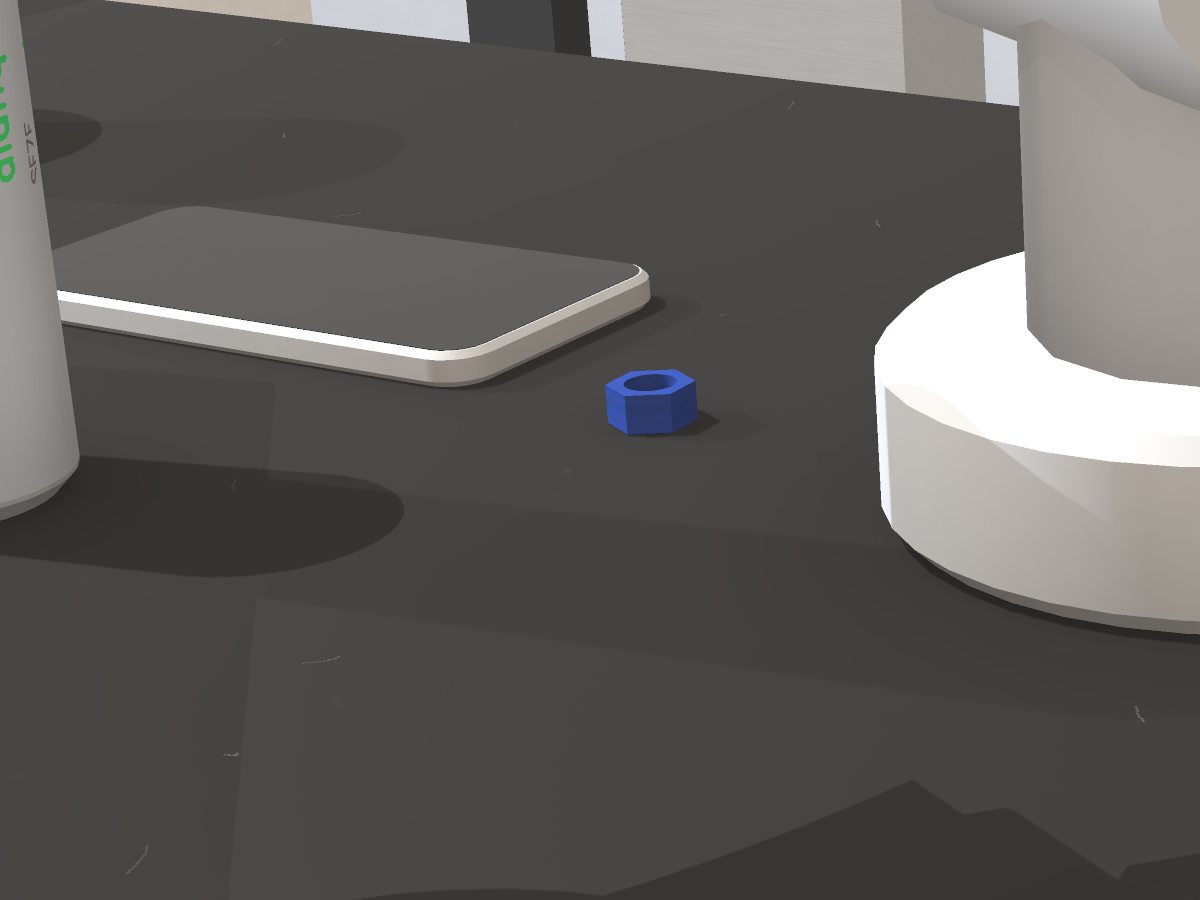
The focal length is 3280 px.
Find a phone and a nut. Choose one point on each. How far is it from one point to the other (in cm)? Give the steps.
Phone: pixel (339, 294), depth ~ 74.9 cm
Nut: pixel (651, 402), depth ~ 66.2 cm
Offset across the image ~ 7.4 cm
Depth offset = 74.9 - 66.2 = 8.7 cm
Total distance = sqrt(offset across the image**2 + depth offset**2) = sqrt(7.4**2 + 8.7**2) = 11.4 cm
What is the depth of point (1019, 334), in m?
0.593
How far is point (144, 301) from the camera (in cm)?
75.6
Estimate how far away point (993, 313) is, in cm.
60.6
